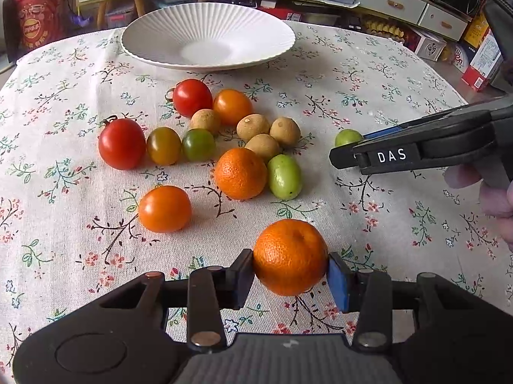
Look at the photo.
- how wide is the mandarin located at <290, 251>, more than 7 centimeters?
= No.
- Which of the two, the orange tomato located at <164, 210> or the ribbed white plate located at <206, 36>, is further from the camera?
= ribbed white plate
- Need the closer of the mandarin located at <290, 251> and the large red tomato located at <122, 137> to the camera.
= mandarin
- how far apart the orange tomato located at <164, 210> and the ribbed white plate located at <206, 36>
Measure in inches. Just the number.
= 10.9
